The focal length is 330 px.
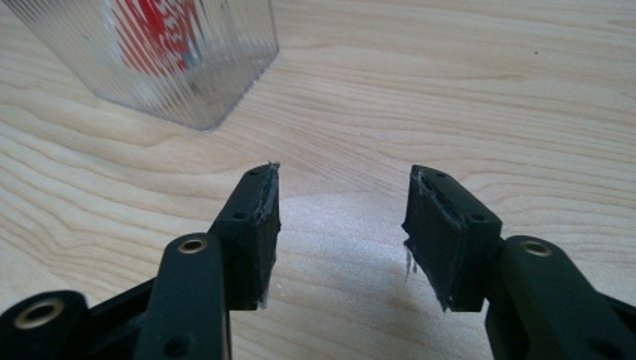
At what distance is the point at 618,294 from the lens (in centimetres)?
11.1

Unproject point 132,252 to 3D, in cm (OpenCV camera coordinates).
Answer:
(-8.1, 3.2, 14.2)

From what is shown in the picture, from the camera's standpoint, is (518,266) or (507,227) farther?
(507,227)

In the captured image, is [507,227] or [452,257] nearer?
[452,257]

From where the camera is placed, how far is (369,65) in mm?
192

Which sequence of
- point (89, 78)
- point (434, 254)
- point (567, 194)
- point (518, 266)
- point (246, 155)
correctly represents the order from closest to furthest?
point (518, 266) → point (434, 254) → point (567, 194) → point (246, 155) → point (89, 78)

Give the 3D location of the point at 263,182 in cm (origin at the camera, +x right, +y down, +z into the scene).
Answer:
(-1.5, 0.1, 9.2)

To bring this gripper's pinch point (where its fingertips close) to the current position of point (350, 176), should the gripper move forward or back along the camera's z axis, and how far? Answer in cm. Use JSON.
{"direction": "forward", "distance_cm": 3.8}

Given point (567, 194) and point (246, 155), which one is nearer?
point (567, 194)

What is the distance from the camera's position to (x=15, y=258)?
14.7 centimetres

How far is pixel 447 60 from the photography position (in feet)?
0.61

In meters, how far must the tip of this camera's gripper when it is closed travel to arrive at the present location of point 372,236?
0.03

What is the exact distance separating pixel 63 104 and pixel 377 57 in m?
0.20

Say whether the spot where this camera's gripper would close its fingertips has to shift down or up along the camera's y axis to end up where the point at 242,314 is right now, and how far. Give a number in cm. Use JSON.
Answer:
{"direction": "down", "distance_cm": 4.4}

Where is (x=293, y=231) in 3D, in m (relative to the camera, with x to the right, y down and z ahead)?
(-0.010, 0.022, 0.138)

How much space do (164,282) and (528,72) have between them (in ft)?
0.65

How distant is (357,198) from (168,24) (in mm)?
104

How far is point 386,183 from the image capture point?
0.478ft

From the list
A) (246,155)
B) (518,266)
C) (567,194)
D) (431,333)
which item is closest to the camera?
(518,266)

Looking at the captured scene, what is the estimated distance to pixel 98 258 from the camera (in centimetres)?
14.2

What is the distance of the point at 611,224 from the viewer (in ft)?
0.41

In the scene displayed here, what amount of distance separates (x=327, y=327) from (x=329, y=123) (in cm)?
9.8

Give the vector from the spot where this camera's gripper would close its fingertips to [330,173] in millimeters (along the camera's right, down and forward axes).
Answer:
(-3, -10, 40)

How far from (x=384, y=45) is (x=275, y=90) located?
74 millimetres

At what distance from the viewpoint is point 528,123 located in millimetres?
155

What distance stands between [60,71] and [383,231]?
24.8 centimetres

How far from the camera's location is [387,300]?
11.8 cm
